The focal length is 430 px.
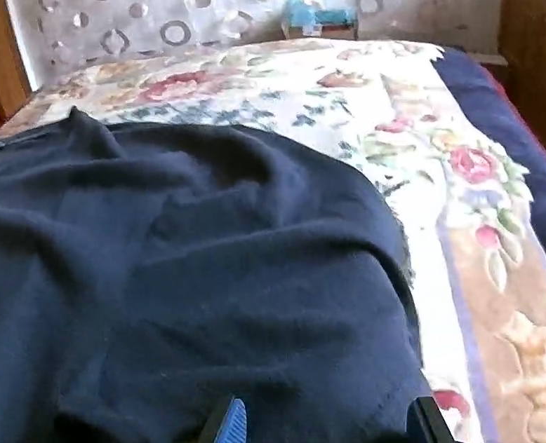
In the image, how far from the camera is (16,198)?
0.224 meters

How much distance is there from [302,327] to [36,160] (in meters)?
0.227

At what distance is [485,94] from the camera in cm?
89.5

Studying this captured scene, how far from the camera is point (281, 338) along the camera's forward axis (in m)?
0.131

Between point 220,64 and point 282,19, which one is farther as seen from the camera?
point 282,19

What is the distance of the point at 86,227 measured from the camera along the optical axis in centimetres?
19.2

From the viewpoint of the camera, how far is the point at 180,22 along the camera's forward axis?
1846 millimetres

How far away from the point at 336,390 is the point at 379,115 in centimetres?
76.7

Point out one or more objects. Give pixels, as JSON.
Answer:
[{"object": "bed", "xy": [533, 354]}]

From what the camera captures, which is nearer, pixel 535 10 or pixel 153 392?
pixel 153 392

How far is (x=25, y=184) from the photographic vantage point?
23.1 cm

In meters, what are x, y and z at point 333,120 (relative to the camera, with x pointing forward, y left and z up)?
(0.803, -0.108, 0.189)

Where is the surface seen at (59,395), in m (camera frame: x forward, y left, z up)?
(0.126, 0.073, -0.054)

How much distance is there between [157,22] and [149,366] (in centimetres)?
204.0

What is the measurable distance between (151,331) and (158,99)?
1.007 metres

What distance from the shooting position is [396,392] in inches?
4.54

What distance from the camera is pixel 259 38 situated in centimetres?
188.7

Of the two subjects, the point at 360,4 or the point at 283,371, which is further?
the point at 360,4
